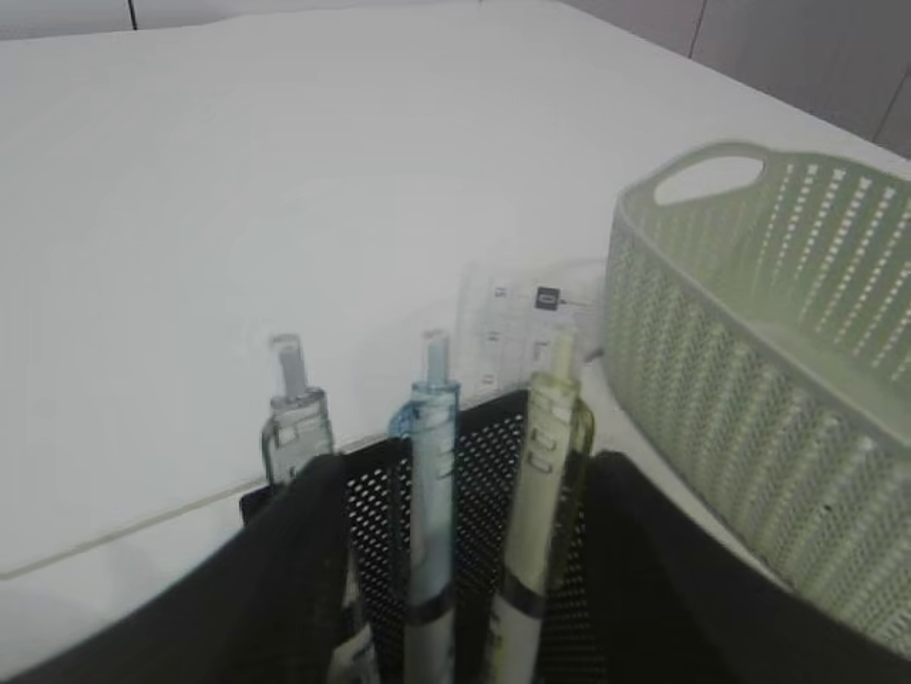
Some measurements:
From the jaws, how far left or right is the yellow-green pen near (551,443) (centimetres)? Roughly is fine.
2 centimetres to the right
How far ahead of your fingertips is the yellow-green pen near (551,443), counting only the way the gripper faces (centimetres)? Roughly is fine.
3 centimetres
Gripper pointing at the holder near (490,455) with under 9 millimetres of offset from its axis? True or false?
False
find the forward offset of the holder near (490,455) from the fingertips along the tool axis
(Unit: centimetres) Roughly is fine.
4 centimetres
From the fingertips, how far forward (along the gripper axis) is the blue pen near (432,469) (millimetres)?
30 millimetres
